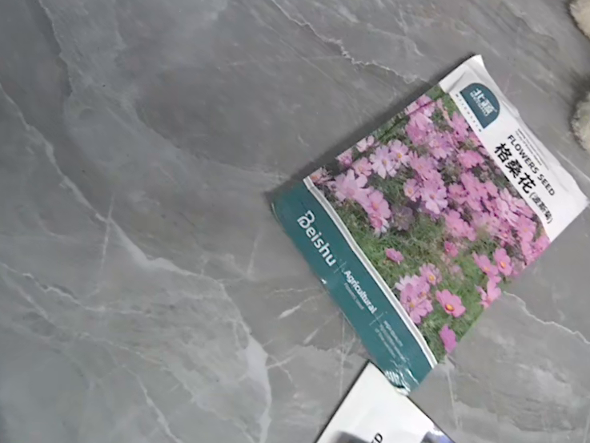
Find the distance between the pink packet @ (427,211) and the point at (374,314). Use inches. 2.5 inches
Find the distance between the point at (175,175) and the point at (347,432). Use inches. 5.6 inches
Find the distance between the point at (586,43) and the point at (389,241). Use inches. 8.9 inches
Find the distance between the point at (217,348) and the point at (124,342). Use inches. 1.6 inches
Work out how far the pink packet @ (427,211) is from the camera's viewpoint. Use inches. 11.7 inches
